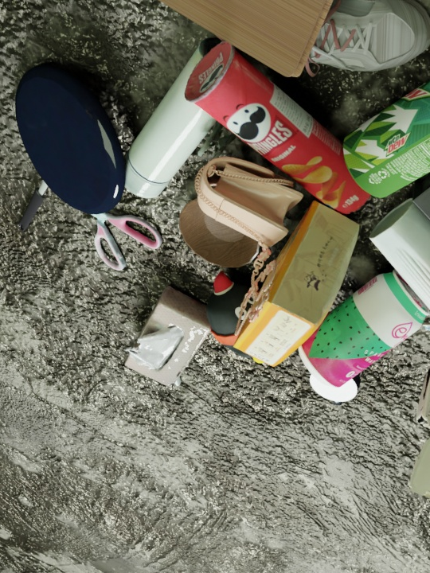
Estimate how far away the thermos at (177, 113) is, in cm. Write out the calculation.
Edge pixels: (219, 41), (125, 179)
Physical size across the view: about 20.1 cm
Size in pixels = sqrt((219 - 125)^2 + (179 - 41)^2) = 167 px
Focal length: about 730 px
Depth = focal length * physical size / size in pixels = 730 * 20.1 / 167 = 87.9 cm
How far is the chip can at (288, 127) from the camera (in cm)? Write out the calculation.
Edge pixels: (197, 63), (369, 195)
Physical size across the view: about 23.7 cm
Size in pixels = sqrt((369 - 197)^2 + (195 - 63)^2) = 217 px
Depth = focal length * physical size / size in pixels = 730 * 23.7 / 217 = 79.7 cm
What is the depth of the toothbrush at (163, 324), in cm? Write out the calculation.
Edge pixels: (164, 299), (172, 384)
Physical size across the view: about 14.2 cm
Size in pixels = sqrt((172 - 164)^2 + (384 - 299)^2) = 85 px
Depth = focal length * physical size / size in pixels = 730 * 14.2 / 85 = 122.0 cm
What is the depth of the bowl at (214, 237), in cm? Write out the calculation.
Edge pixels: (180, 212), (250, 262)
Physical size across the view: about 11.6 cm
Size in pixels = sqrt((250 - 180)^2 + (262 - 212)^2) = 86 px
Depth = focal length * physical size / size in pixels = 730 * 11.6 / 86 = 98.5 cm
